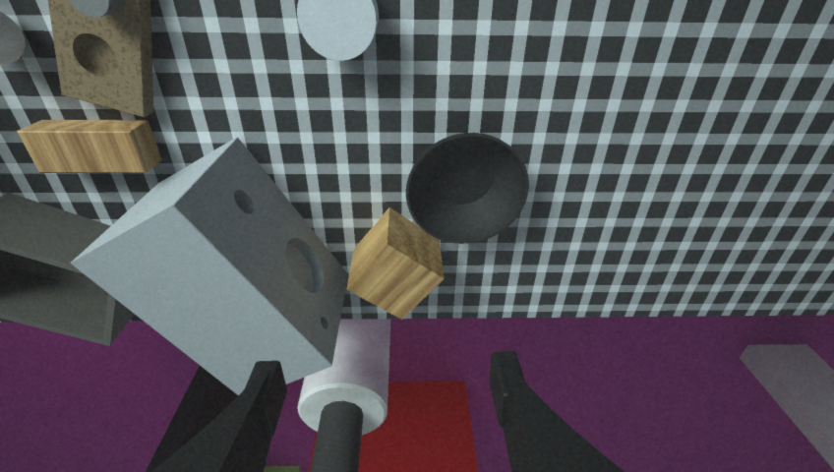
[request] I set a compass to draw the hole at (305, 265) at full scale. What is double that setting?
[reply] 1.6 inches
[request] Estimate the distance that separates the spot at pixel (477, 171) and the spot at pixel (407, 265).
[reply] 3.3 inches
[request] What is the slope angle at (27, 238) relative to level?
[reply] 90°
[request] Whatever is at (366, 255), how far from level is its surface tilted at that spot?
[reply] 90°
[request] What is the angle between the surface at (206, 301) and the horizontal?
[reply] 0°
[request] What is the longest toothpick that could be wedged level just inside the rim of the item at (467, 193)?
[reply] 3.1 inches
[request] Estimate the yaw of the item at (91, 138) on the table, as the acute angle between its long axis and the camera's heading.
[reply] 87°
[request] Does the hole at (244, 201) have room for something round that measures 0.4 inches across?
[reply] yes
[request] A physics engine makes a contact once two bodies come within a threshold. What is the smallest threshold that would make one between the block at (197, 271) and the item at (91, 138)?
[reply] 0.5 inches
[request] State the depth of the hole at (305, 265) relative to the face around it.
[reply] 0.3 inches
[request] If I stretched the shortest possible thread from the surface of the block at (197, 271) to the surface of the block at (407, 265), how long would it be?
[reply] 0.7 inches
